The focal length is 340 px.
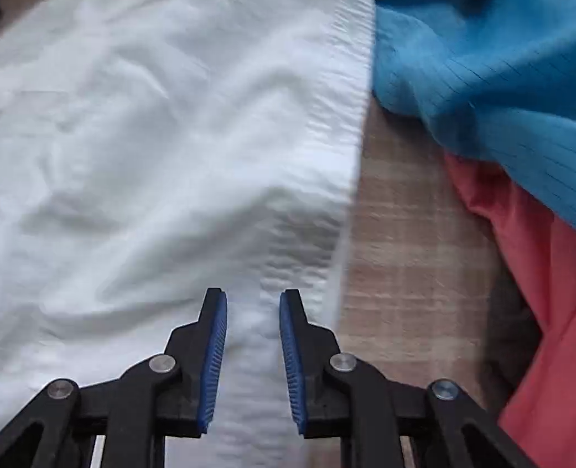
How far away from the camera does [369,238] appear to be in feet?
0.454

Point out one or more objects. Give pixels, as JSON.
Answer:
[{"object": "blue garment", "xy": [528, 36]}]

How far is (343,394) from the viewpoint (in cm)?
7.1

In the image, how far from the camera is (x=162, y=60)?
14.1cm

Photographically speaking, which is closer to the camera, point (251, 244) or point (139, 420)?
point (139, 420)

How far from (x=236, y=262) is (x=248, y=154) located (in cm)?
4.3

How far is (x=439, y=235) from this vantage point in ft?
0.449

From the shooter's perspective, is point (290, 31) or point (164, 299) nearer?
point (164, 299)

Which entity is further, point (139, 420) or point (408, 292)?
point (408, 292)

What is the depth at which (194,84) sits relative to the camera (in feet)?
0.453

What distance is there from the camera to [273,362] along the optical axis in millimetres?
117

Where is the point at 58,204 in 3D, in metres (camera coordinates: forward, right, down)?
(0.123, -0.100, -0.012)

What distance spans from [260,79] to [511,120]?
4.30 inches

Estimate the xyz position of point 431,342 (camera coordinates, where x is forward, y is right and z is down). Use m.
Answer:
(0.124, 0.058, 0.044)

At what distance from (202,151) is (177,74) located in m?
0.043

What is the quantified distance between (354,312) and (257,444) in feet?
0.208

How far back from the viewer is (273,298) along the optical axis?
125 mm

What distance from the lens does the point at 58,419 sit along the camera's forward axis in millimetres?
50
